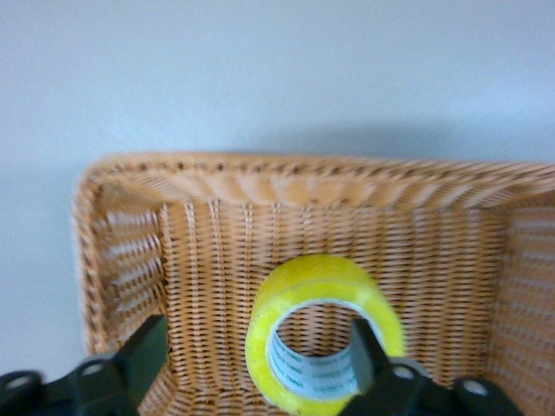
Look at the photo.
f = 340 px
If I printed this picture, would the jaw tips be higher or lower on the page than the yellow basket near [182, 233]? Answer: lower
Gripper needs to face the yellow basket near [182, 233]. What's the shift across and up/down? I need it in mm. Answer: left by 69, then up by 35
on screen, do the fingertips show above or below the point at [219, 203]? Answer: below
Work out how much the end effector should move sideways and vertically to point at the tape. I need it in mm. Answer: right by 31, then down by 80
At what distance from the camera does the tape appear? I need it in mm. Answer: 257
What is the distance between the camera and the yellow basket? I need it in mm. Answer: 273
